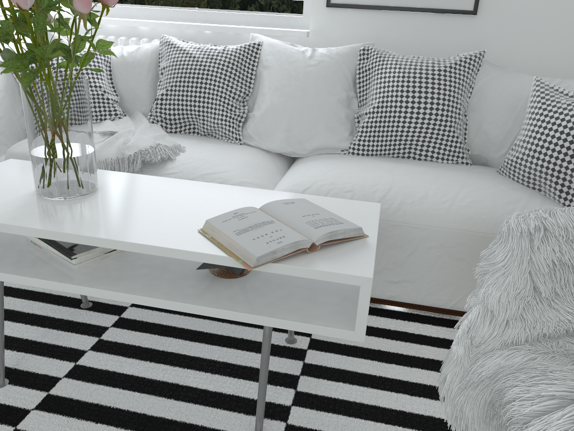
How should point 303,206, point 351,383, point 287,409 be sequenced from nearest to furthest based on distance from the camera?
point 303,206 → point 287,409 → point 351,383

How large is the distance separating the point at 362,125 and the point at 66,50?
1196 mm

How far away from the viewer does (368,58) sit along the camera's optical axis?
7.18ft

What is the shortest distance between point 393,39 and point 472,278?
53.0 inches

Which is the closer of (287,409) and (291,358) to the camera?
(287,409)

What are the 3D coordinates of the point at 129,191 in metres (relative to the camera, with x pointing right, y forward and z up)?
(-0.45, 1.41, 0.07)

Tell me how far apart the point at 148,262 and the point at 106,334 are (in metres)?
0.47

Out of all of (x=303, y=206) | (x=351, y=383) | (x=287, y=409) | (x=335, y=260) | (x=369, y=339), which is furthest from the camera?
(x=369, y=339)

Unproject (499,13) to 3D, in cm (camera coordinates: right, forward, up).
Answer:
(100, 234, 95)

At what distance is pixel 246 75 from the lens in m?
2.28

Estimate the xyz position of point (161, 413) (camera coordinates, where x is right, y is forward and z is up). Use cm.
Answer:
(-33, 132, -53)

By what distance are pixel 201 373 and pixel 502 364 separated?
895mm

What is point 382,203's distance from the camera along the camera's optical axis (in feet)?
5.68

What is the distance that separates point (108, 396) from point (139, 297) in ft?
1.31

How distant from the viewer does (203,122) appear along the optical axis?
2.25 metres

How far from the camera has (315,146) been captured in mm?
2128

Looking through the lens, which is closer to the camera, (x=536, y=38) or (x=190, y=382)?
(x=190, y=382)

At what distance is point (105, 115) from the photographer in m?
2.25

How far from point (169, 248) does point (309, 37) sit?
1.81m

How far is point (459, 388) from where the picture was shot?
935 mm

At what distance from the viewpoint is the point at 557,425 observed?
2.48 ft

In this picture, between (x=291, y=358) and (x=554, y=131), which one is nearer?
(x=291, y=358)

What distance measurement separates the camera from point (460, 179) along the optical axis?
185 centimetres
